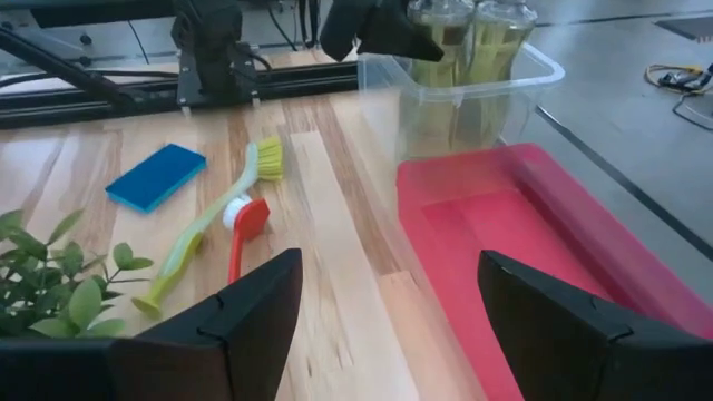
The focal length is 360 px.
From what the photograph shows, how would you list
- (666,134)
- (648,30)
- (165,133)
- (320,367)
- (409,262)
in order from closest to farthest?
(320,367), (409,262), (165,133), (666,134), (648,30)

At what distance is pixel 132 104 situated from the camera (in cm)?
56.6

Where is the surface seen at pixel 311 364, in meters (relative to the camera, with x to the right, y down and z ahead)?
(-0.040, 0.144, 0.315)

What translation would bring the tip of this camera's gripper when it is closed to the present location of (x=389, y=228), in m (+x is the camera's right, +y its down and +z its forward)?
(0.027, 0.014, 0.310)

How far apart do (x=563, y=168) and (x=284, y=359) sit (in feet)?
1.370

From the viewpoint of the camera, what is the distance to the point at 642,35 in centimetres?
329.2

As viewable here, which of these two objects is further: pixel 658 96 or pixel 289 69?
pixel 658 96

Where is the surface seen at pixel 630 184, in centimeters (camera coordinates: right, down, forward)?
(142.5, -8.4, 186.2)

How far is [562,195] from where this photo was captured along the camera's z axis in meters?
0.413

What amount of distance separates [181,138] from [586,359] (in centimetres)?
57.1

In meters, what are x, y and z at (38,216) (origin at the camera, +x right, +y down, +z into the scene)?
(-0.374, 0.019, 0.419)

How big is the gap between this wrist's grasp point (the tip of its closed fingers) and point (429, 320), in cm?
25.9

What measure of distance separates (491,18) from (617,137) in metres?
2.340

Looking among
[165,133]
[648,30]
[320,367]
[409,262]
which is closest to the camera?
[320,367]

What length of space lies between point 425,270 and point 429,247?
0.030 m

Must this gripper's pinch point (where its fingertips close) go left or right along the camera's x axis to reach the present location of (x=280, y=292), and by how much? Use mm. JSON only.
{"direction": "left", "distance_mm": 28}

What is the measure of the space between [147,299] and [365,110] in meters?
0.391

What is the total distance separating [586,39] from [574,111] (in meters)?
1.366

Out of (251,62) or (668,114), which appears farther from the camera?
(668,114)

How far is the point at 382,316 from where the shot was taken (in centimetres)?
34.5

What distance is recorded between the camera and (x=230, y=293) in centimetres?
7.5

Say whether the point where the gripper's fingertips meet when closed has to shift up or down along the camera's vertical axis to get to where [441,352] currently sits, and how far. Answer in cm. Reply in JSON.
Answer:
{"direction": "down", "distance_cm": 11.7}

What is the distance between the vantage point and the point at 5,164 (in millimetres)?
484

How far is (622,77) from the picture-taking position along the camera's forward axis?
2722mm

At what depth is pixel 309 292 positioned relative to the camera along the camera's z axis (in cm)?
36.1

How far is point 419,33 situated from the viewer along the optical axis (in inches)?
13.65

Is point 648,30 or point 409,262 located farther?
point 648,30
